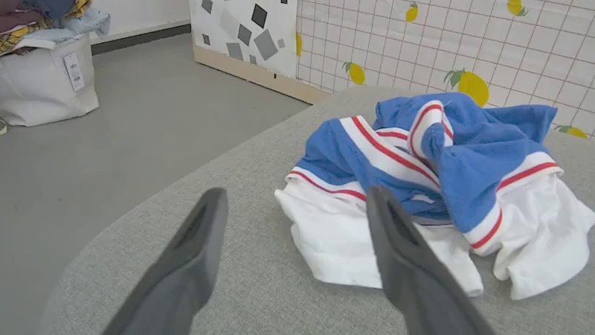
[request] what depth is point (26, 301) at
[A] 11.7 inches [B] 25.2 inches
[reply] [B]
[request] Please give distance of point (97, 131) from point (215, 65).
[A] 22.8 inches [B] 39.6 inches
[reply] [A]
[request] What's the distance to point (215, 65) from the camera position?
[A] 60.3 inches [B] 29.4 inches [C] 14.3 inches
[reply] [A]
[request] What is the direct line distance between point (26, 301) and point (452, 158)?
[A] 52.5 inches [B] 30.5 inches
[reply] [B]
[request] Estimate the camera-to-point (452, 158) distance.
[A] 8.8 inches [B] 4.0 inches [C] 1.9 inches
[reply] [A]
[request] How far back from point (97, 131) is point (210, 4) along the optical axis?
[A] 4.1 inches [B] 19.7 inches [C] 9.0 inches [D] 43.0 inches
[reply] [C]
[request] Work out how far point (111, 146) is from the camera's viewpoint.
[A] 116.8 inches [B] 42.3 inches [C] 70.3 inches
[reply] [B]
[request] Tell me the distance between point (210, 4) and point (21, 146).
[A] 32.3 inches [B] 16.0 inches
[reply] [A]
